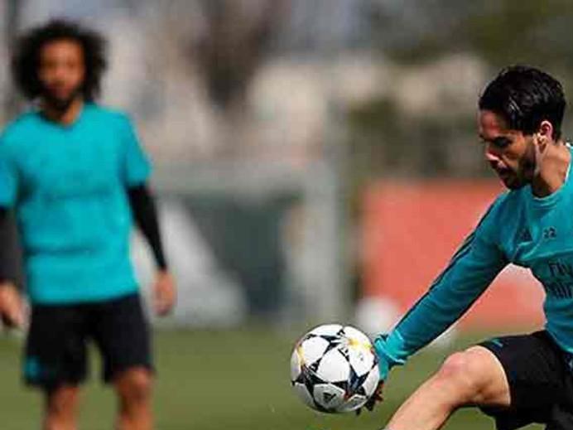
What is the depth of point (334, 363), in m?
16.906
